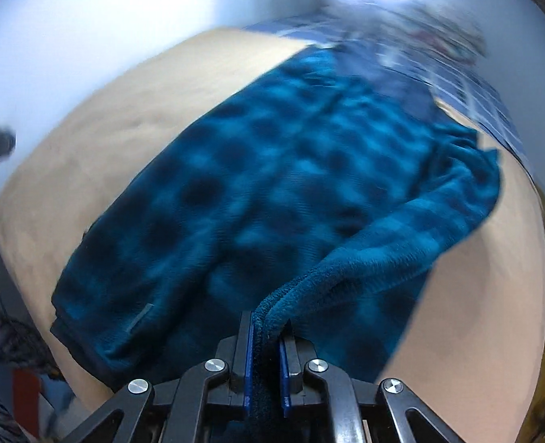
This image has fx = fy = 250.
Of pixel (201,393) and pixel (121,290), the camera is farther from pixel (121,290).
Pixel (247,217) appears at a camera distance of 8.4 in.
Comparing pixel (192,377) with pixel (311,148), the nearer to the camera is pixel (192,377).
